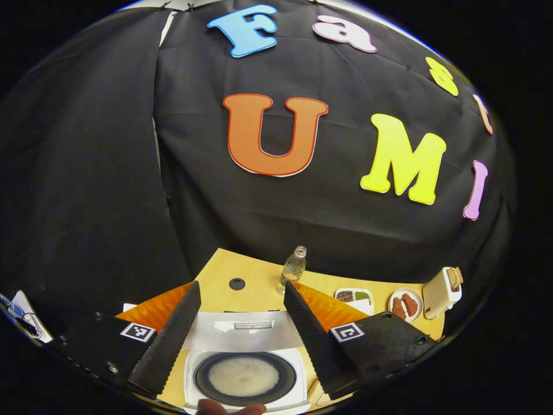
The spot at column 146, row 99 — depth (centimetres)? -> Depth: 38.6 centimetres.
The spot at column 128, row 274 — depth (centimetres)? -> Depth: 50.9 centimetres.
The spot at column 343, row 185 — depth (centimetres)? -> Depth: 54.9 centimetres.
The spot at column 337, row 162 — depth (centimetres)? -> Depth: 52.2 centimetres.
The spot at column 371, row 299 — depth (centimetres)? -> Depth: 48.6 centimetres.
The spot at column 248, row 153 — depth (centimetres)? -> Depth: 55.1 centimetres.
